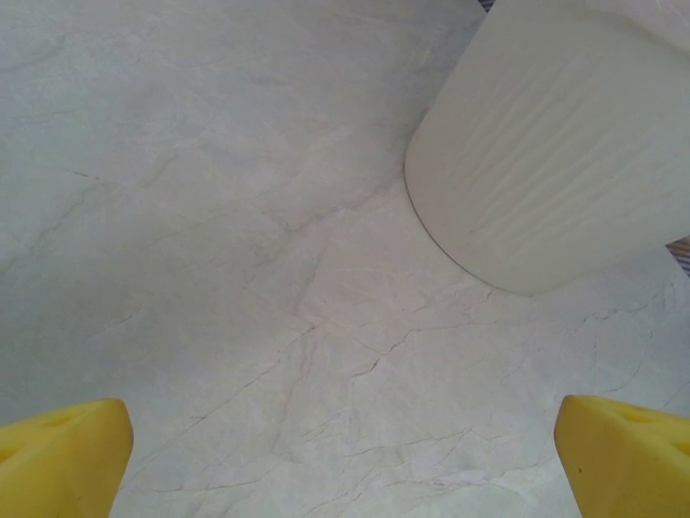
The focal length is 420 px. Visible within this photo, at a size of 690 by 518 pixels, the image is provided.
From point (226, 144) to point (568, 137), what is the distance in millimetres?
257

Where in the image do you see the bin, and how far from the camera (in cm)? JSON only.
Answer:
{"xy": [550, 151], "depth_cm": 27.2}

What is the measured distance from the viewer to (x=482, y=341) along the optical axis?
0.359 meters

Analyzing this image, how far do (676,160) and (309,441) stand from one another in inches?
10.74

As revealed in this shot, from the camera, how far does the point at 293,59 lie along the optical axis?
17.10 inches

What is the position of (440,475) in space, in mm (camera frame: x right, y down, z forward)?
(71, 151, 295)

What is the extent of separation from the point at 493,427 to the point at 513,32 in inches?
11.10

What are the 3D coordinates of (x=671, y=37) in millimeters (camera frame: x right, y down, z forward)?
(156, -105, 197)

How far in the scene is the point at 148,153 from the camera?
0.327m

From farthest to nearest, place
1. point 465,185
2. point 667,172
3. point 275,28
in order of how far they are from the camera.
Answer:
point 275,28 → point 465,185 → point 667,172

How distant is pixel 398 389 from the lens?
0.313 m

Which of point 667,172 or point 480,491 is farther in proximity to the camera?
point 480,491

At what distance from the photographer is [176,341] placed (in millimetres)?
274

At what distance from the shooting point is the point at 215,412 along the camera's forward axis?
0.263 meters

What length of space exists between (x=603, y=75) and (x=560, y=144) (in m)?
0.046

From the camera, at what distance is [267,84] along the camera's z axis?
406 mm

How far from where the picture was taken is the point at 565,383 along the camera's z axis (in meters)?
0.370

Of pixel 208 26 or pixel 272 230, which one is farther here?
pixel 208 26
